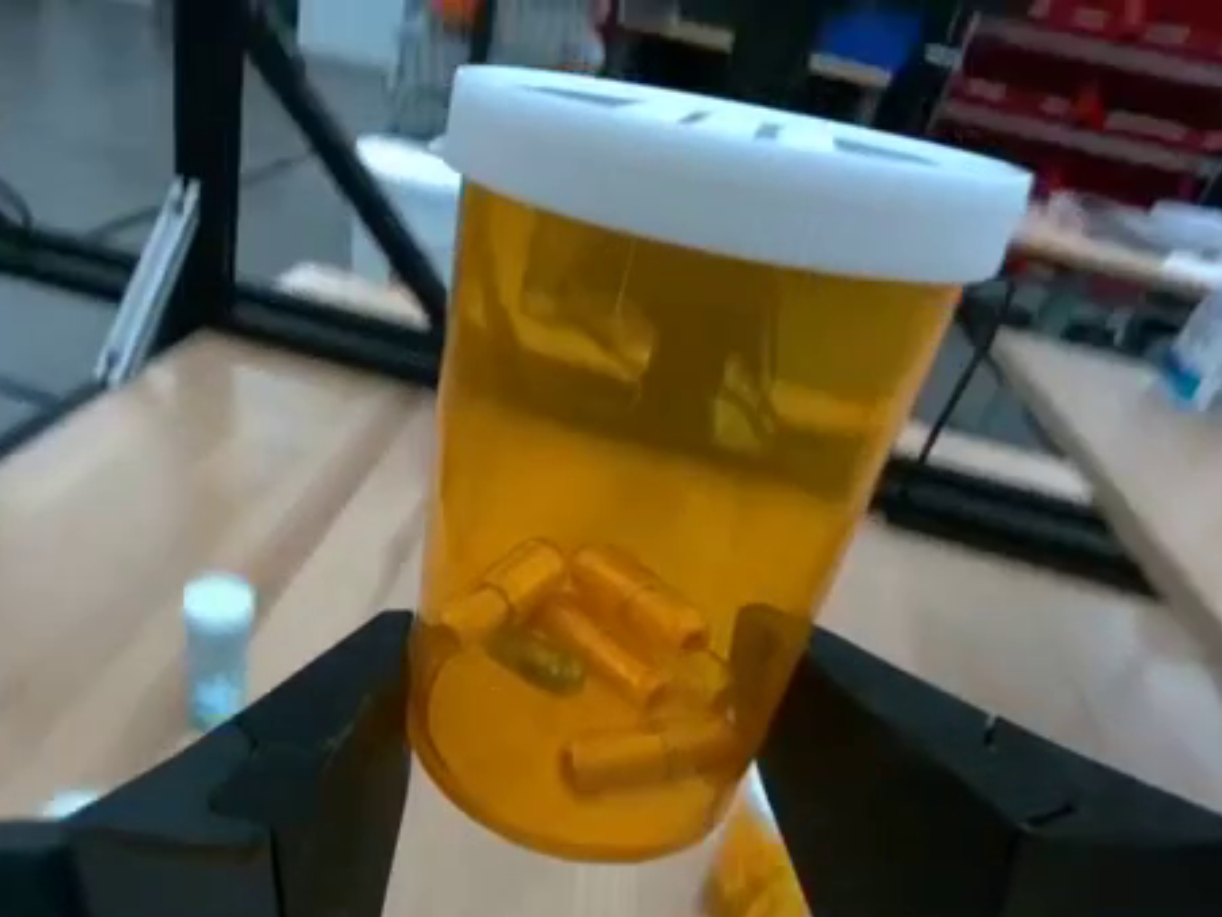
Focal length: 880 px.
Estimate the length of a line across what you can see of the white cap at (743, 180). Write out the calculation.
Actual span ≈ 4.2 cm
Endpoints: (450, 122), (1012, 235)
Span in pixels = sqrt((1012 - 450)^2 + (235 - 122)^2) = 573 px
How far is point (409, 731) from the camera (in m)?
0.10
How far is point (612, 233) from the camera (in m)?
0.06
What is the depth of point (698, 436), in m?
0.07
